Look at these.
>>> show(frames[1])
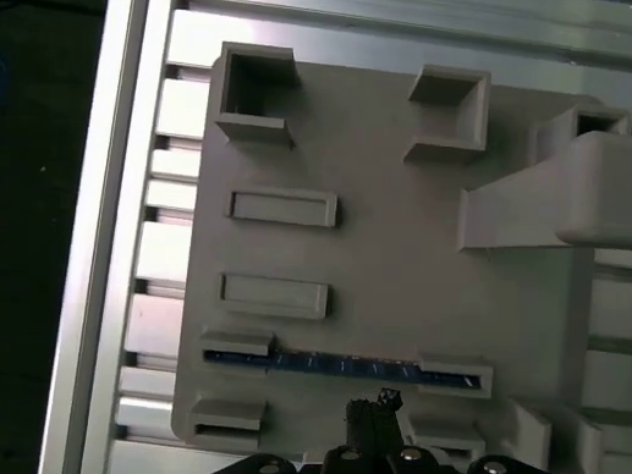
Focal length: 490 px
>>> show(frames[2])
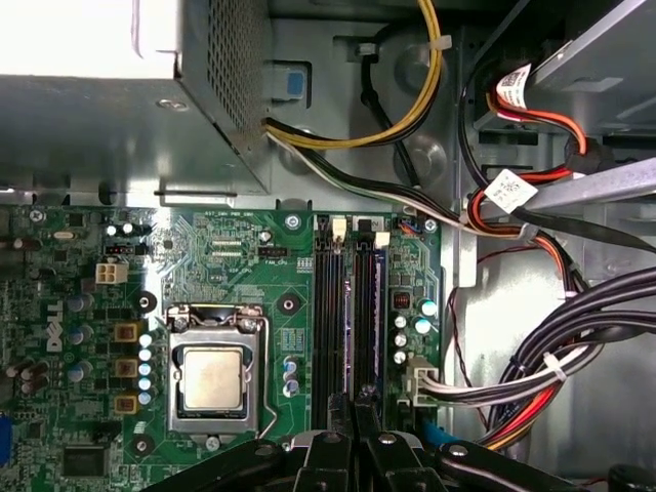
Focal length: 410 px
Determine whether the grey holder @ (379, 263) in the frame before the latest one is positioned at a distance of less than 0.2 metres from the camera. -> No.
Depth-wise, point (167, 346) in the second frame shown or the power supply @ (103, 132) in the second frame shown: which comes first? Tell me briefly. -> That would be the power supply @ (103, 132) in the second frame shown.
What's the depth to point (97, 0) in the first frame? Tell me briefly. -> 1.104 metres, roughly.
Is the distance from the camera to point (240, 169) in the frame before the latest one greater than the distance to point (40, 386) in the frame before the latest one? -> No.
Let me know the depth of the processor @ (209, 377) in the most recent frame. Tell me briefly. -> Roughly 0.206 metres from the viewpoint.
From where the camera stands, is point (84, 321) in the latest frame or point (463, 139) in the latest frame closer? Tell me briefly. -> Point (463, 139) in the latest frame is in front.
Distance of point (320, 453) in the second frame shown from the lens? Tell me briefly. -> Roughly 0.097 metres from the viewpoint.
